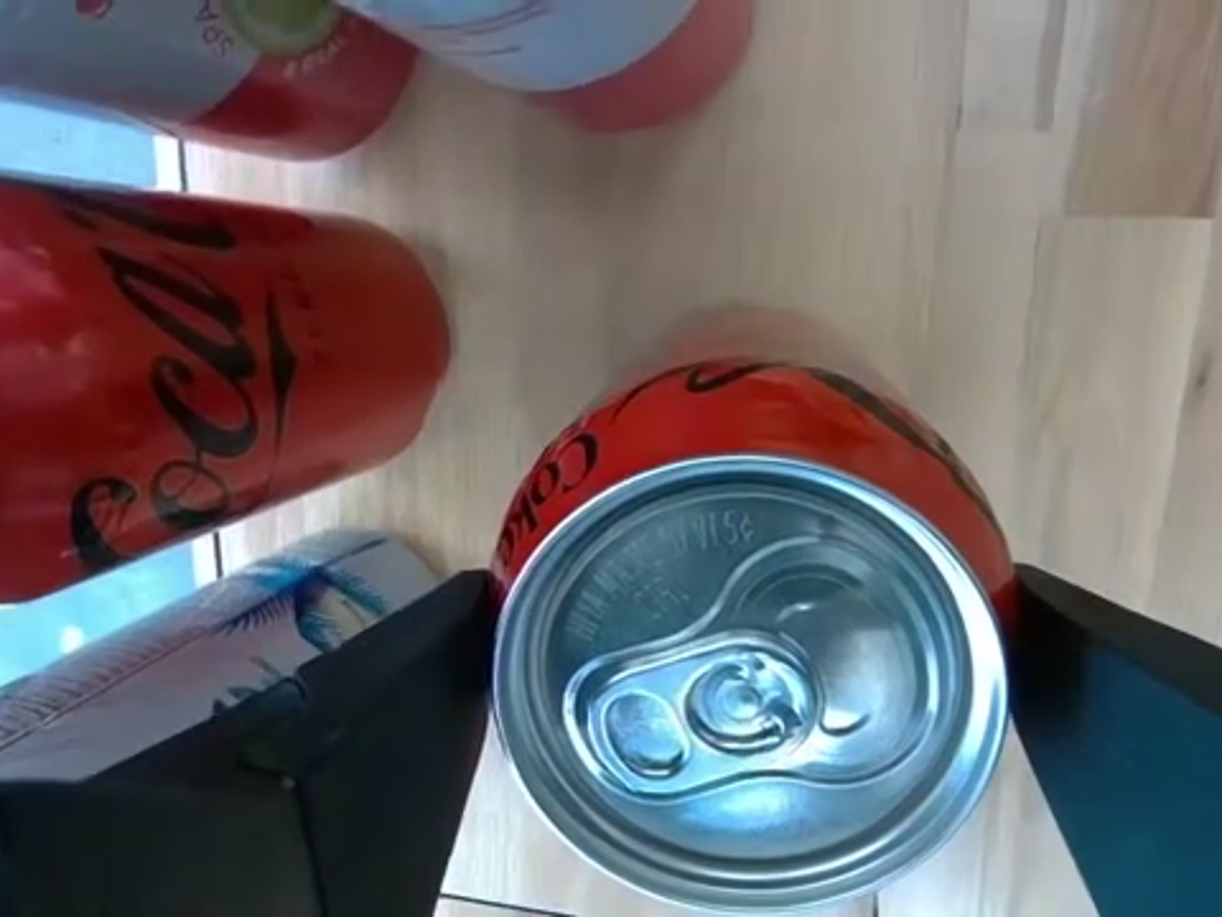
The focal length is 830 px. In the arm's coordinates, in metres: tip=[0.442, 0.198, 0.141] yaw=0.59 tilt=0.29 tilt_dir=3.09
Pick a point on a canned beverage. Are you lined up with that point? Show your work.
Canned beverage: pixel (754, 564)
Spot straight below the gripper: (749, 610)
Error right in the picture ≈ 0.004 m
Error up in the picture ≈ 0.014 m
Picture right, in the arm's axes = (cos(yaw), sin(yaw)) = (cos(0.59), sin(0.59)) = (0.831, 0.556)
Picture up, in the arm's axes = (-sin(yaw), cos(yaw)) = (-0.556, 0.831)
Move = error right × picture right + error up × picture up = 0.004 × (0.831, 0.556) + 0.014 × (-0.556, 0.831) = (-0.004, 0.014) m
New position = tip + move = (0.442, 0.198) + (-0.004, 0.014) = (0.438, 0.212) m
Distance to move = √((-0.004)² + 0.014²) = 0.015 m
Lined up (within 0.02 m)? 0.015 < 0.02, so yes
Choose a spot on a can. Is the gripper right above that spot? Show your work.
Can: pixel (268, 77)
Spot straight below the gripper: (749, 610)
Error right in the picture ≈ -0.095 m
Error up in the picture ≈ 0.083 m
Picture right, in the arm's axes = (cos(yaw), sin(yaw)) = (cos(0.59), sin(0.59)) = (0.831, 0.556)
Picture up, in the arm's axes = (-sin(yaw), cos(yaw)) = (-0.556, 0.831)
Move = error right × picture right + error up × picture up = -0.095 × (0.831, 0.556) + 0.083 × (-0.556, 0.831) = (-0.125, 0.016) m
New position = tip + move = (0.442, 0.198) + (-0.125, 0.016) = (0.317, 0.214) m
Distance to move = √((-0.125)² + 0.016²) = 0.126 m
Lined up (within 0.02 m)? 0.126 ≥ 0.02, so no
